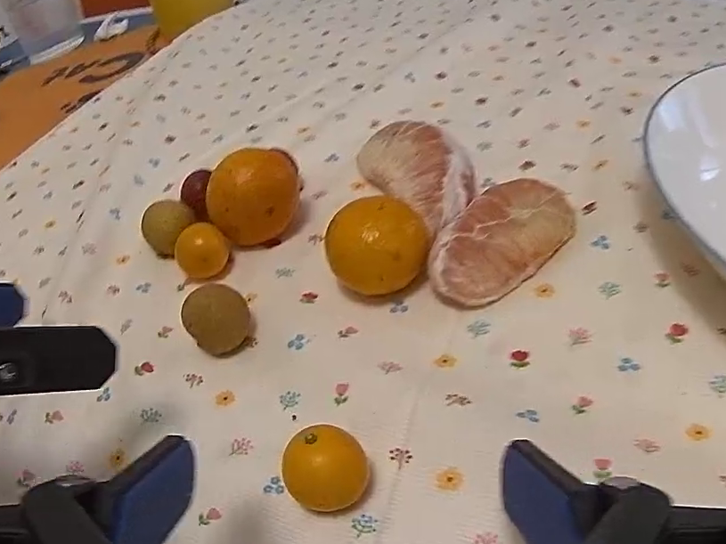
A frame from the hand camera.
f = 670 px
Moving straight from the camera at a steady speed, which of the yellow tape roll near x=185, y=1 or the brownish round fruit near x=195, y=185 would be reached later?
the yellow tape roll
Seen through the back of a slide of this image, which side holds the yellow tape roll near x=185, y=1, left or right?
right
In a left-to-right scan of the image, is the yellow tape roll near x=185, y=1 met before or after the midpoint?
before
